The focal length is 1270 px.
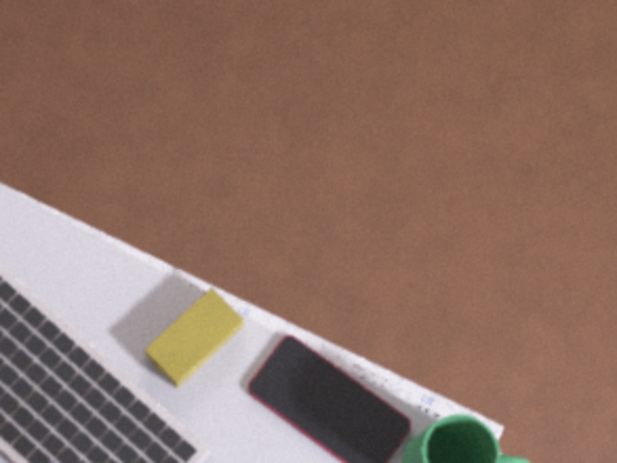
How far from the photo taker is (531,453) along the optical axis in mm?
2137

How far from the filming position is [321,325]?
2.166 meters

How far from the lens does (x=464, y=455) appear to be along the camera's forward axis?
1.184 meters

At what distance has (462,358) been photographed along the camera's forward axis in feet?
7.129

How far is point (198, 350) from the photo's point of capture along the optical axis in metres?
1.161

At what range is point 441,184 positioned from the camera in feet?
7.417

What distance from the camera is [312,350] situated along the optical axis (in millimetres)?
1195

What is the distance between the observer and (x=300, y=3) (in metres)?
2.337
